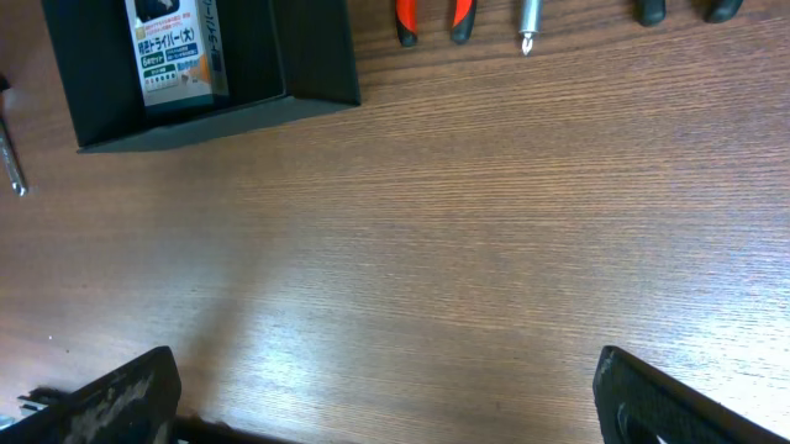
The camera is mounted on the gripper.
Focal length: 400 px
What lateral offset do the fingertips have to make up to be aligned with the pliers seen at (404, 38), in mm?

Right: 7 mm.

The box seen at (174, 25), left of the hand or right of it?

Left.

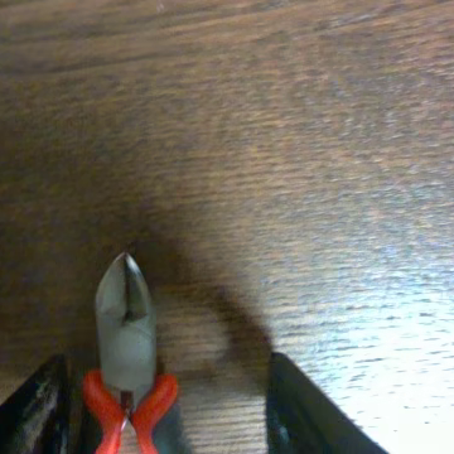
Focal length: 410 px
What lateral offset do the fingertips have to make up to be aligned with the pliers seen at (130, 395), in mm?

Left: 9 mm.

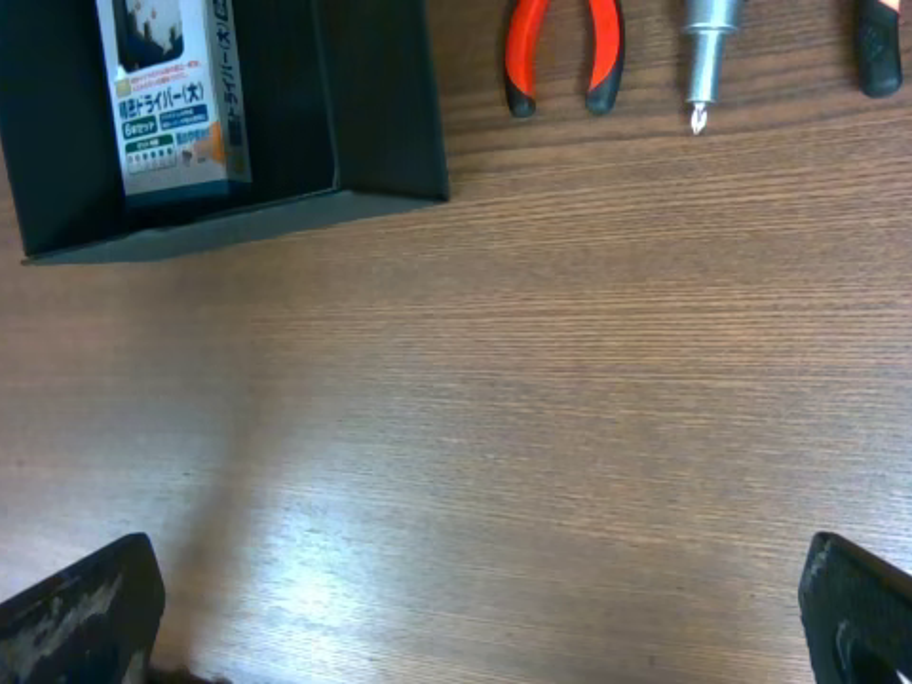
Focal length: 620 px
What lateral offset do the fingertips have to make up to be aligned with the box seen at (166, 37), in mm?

Left: 170 mm.

